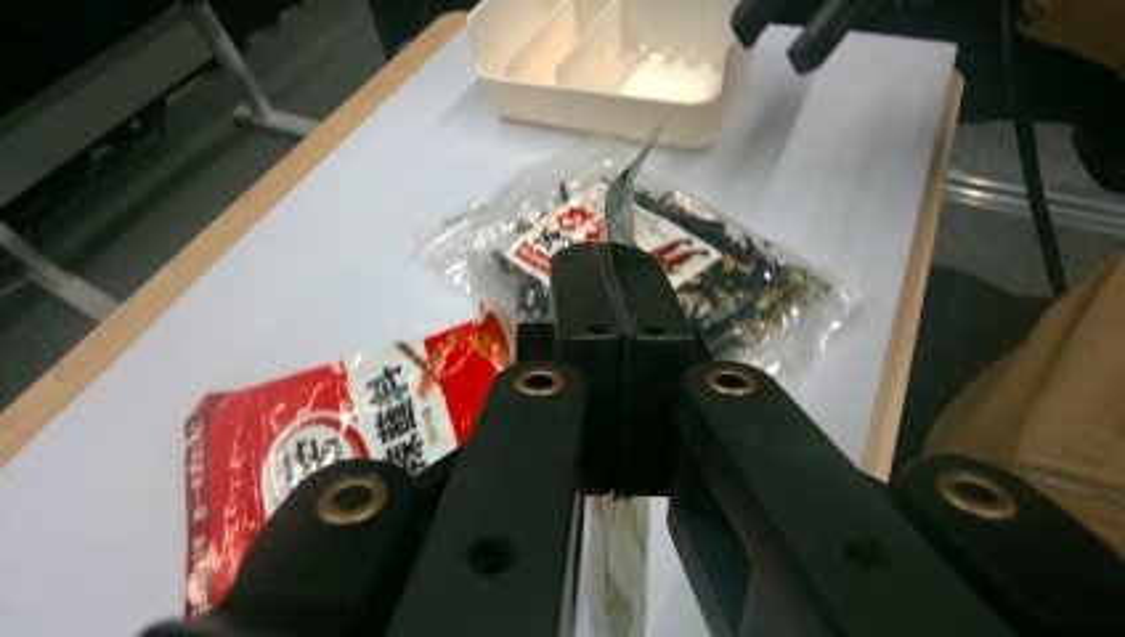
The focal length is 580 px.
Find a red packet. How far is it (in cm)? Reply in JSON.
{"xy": [386, 404], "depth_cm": 37.0}
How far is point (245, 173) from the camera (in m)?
1.739
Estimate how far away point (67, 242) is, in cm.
165.2
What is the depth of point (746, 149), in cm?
47.7
